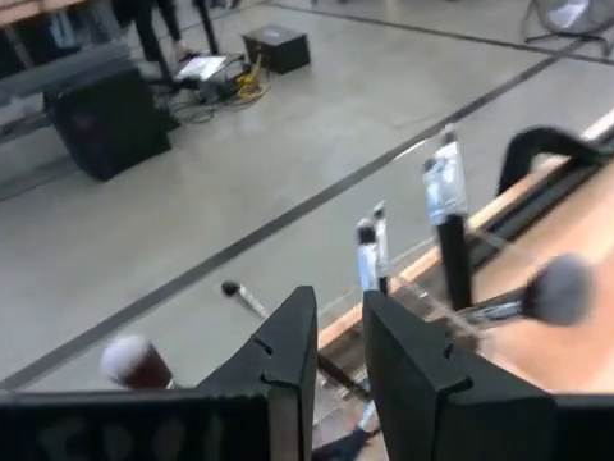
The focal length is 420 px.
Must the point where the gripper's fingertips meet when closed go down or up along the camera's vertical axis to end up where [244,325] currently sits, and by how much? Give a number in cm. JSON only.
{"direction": "down", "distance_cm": 29.4}

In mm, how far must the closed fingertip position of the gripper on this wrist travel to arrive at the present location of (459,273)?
141

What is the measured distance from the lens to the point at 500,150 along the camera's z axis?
185.2cm

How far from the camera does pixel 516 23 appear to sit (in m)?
2.947

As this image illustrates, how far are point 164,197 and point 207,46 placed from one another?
1.927 metres

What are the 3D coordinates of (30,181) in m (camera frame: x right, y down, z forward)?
(-1.602, -0.285, 2.371)

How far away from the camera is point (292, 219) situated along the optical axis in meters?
1.728

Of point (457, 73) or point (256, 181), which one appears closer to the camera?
point (256, 181)

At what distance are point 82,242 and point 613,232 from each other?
6.472 feet

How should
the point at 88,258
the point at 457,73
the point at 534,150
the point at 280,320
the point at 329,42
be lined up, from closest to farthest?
the point at 280,320, the point at 534,150, the point at 88,258, the point at 457,73, the point at 329,42

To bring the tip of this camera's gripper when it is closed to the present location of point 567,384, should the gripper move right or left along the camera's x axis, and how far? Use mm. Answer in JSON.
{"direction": "right", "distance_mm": 142}

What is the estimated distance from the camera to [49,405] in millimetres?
35

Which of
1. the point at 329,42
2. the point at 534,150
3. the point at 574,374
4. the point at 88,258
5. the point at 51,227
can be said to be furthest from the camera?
the point at 329,42

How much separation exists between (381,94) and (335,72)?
20.06 inches

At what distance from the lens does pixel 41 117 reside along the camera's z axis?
2225 mm

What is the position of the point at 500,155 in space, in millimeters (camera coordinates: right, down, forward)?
(855, -330, 1827)

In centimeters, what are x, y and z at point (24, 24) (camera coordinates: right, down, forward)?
(-141.6, -103.1, 206.0)

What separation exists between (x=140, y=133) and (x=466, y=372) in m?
2.429

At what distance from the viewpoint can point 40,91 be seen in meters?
2.057

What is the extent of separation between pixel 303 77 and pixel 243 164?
107.8 centimetres

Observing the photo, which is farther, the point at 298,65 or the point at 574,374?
the point at 298,65

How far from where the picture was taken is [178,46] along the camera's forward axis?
10.545 ft

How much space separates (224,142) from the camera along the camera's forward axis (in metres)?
2.343

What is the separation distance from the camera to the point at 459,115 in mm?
2129

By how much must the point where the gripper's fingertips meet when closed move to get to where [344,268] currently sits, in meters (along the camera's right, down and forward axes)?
(0.124, 0.115, 1.373)

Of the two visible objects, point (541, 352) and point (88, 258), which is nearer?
point (541, 352)

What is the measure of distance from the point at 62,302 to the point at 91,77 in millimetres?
1142
